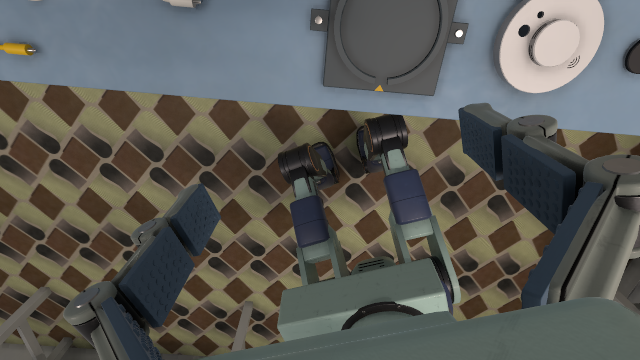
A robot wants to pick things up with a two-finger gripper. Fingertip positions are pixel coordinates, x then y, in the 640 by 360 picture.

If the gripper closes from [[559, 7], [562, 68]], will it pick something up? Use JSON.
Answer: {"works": true}

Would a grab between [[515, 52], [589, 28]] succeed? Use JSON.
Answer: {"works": true}

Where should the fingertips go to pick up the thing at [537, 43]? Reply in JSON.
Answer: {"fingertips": [[537, 75], [565, 8]]}

